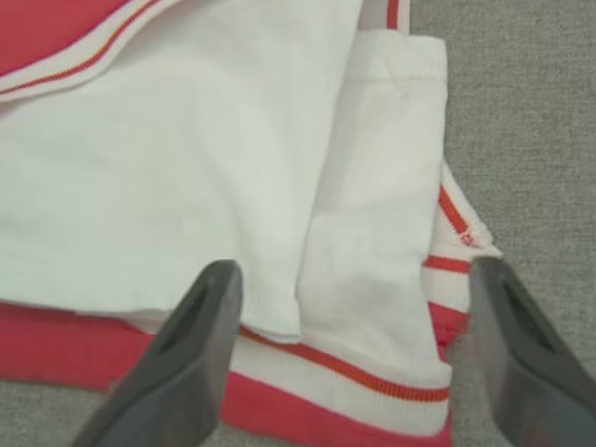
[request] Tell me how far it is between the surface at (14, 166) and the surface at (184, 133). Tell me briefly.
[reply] Looks like 5.3 cm.
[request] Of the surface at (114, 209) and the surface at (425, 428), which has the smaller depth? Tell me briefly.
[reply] the surface at (425, 428)
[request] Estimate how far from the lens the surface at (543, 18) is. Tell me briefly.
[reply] Maybe 18.7 cm.
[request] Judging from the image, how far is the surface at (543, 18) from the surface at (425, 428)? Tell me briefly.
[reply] Around 13.8 cm, point to point.
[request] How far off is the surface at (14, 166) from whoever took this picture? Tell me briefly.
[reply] Maybe 17.9 cm.
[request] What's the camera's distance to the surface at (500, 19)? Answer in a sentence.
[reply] The camera is 19.2 cm from the surface at (500, 19).
